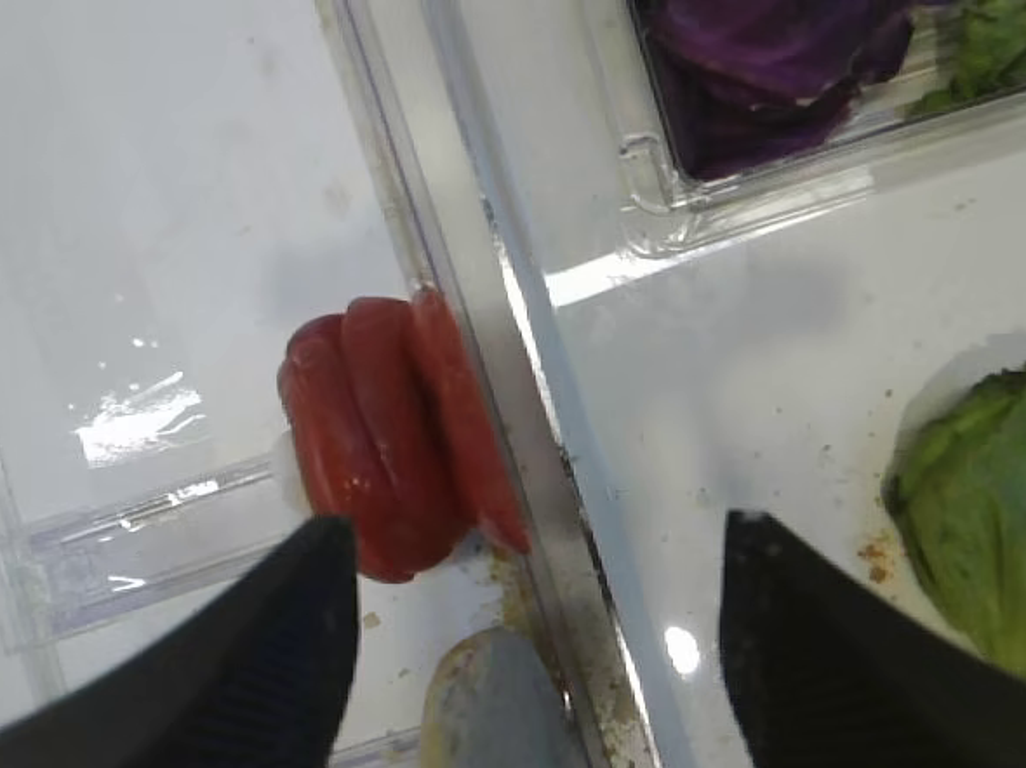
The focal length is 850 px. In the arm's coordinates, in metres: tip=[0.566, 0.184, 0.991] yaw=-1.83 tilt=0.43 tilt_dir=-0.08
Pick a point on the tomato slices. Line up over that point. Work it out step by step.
Tomato slices: pixel (402, 443)
Going straight down, the gripper lands at: (572, 484)
Error right in the image ≈ -0.045 m
Error up in the image ≈ 0.015 m
Image right, in the arm's axes = (cos(yaw), sin(yaw)) = (cos(-1.83), sin(-1.83)) = (-0.256, -0.967)
Image up, in the arm's axes = (-sin(yaw), cos(yaw)) = (0.967, -0.256)
Move = error right · image right + error up · image up = -0.045 · (-0.256, -0.967) + 0.015 · (0.967, -0.256) = (0.026, 0.040) m
New position = tip + move = (0.566, 0.184) + (0.026, 0.040) = (0.592, 0.224) m
Length of the move = √(0.026² + 0.040²) = 0.048 m
Lined up to begin with (within 0.02 m)? 0.048 ≥ 0.02, so no
